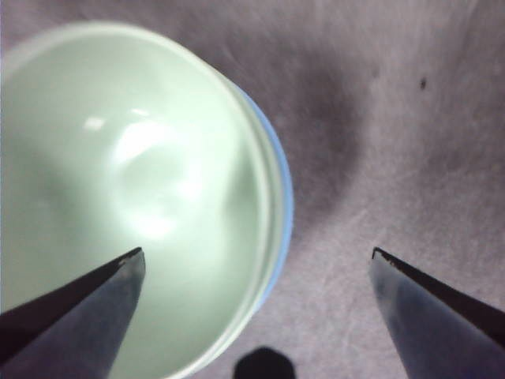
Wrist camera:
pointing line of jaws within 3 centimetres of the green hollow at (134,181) no
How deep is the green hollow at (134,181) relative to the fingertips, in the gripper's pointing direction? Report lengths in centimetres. 8.7 centimetres
